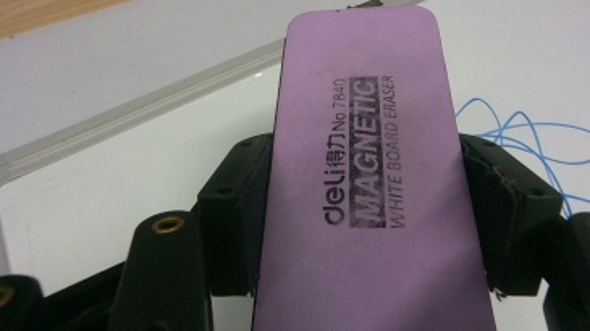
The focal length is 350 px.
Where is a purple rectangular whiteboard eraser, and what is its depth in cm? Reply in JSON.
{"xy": [374, 270], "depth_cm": 7.5}
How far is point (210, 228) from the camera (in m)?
0.068
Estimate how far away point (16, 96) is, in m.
0.205
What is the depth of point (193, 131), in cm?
18.6
